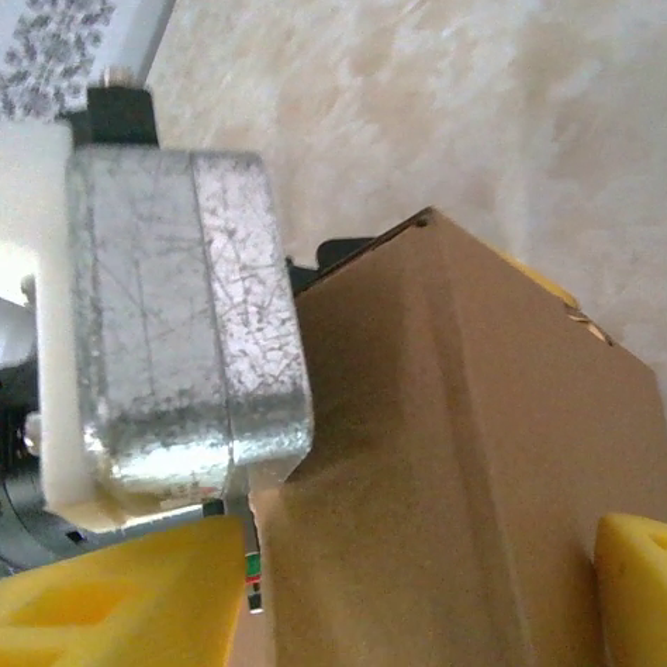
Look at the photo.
1. Compute the x-y correction (end-effector frame, no approach) needed to point the gripper at the brown corrugated cardboard box seen at (484,428). (in centimeters) Answer in JSON. Count right and down as positive.
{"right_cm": 1.0, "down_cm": -2.6}
